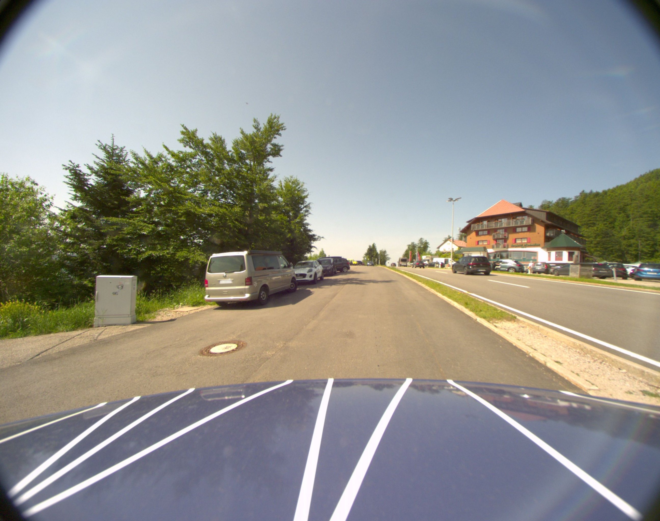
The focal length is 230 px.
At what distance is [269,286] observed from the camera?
880 centimetres

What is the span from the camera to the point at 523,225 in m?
60.3

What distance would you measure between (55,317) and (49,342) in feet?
4.01

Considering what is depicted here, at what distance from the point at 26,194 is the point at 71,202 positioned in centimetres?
152

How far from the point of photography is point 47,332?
567cm

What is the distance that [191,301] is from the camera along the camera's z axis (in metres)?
9.13

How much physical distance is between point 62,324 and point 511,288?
54.3 feet

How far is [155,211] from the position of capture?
41.4 feet

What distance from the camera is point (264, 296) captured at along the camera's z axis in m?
8.45

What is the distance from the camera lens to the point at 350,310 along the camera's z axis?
7478 millimetres

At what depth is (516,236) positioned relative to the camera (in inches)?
2424

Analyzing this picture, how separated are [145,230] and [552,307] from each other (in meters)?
15.8

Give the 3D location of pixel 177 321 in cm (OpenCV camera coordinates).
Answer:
(-472, 180, 710)

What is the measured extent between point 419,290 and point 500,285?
494 cm

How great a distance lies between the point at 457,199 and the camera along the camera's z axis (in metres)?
34.9

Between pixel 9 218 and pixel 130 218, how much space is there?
4238mm

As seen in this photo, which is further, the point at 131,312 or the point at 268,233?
the point at 268,233

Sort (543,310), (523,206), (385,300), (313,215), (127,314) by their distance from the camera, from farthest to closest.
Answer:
(523,206) > (313,215) > (385,300) > (543,310) > (127,314)

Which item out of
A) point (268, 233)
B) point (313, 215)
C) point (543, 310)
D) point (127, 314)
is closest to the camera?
point (127, 314)

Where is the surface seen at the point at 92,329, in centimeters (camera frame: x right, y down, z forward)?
(-617, 173, 599)

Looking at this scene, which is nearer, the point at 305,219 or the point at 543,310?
the point at 543,310

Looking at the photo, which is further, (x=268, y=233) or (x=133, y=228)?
(x=268, y=233)

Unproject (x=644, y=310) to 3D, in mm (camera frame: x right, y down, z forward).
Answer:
(8877, 1358, 6568)
